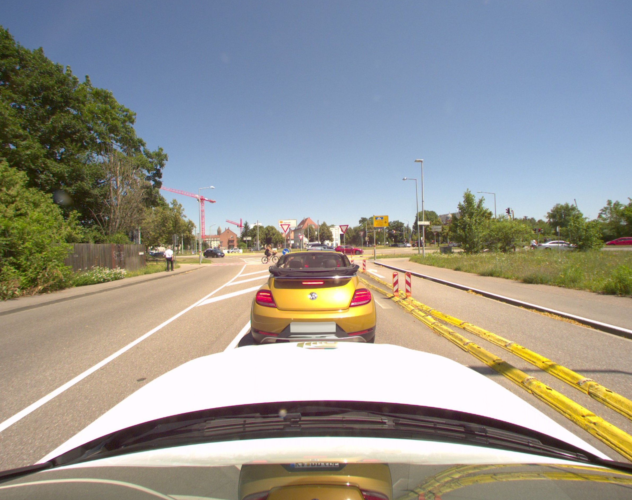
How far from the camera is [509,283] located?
8.69 metres

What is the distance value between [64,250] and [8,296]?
8.07 feet

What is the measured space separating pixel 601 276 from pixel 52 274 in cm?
1900

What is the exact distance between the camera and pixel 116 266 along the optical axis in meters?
15.3

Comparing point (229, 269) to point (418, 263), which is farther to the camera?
point (229, 269)

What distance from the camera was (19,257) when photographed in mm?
9789

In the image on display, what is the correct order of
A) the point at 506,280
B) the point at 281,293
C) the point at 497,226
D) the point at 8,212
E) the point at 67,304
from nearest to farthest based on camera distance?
the point at 281,293 → the point at 67,304 → the point at 506,280 → the point at 8,212 → the point at 497,226

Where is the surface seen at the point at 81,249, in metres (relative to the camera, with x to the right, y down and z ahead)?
(-11.86, -0.02, 12.84)

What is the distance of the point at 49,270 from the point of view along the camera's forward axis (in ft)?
35.8

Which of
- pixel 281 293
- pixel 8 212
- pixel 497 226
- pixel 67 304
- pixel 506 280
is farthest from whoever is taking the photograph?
pixel 497 226

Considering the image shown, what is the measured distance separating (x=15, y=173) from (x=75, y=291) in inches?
258

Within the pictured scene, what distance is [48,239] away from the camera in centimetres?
1043

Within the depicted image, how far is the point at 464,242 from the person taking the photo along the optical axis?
2396 cm

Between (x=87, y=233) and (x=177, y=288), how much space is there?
9809 mm

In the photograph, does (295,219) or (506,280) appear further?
(295,219)

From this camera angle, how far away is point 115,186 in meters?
17.7

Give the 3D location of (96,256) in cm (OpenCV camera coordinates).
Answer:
(-1193, 32, 1380)

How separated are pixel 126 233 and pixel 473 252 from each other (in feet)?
90.8

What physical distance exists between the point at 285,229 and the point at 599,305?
60.0ft

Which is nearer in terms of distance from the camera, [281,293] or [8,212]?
[281,293]

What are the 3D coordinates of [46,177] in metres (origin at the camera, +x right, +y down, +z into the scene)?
(-14.81, -3.94, 13.88)

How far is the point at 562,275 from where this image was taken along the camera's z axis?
806cm

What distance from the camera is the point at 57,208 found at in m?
14.8
